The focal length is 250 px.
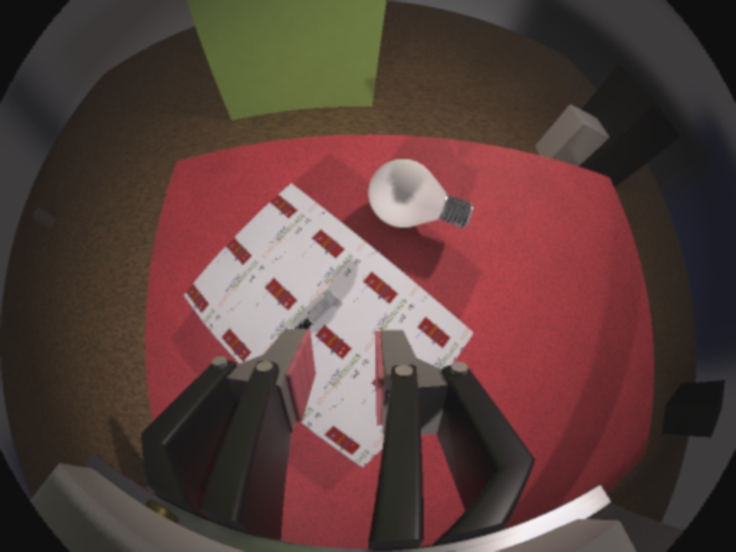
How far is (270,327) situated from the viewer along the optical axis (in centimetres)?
16.8

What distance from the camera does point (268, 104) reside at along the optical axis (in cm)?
115.4

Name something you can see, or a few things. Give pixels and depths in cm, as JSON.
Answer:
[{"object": "bolt", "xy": [321, 309], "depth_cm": 16.3}, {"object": "bulb", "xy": [414, 197], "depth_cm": 18.1}, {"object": "book", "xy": [292, 283], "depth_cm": 17.8}]

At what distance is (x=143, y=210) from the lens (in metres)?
1.007

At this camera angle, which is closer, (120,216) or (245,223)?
(245,223)

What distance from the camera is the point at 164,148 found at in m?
1.127

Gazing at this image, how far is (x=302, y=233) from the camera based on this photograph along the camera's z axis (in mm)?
188

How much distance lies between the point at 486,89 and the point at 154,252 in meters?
2.299

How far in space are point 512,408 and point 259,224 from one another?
0.284 meters

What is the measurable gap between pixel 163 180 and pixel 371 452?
5.452 feet

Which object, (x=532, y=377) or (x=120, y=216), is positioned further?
(x=120, y=216)

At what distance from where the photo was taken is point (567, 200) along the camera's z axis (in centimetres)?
26.9

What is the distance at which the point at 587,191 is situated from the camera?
283mm

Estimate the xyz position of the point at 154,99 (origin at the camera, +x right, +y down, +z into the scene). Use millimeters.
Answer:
(-1918, -1582, 1279)

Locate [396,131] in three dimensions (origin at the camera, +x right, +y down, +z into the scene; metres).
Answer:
(0.156, -0.803, 1.241)

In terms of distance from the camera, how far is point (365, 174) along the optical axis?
24.5 centimetres

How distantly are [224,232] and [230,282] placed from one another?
7.3 centimetres
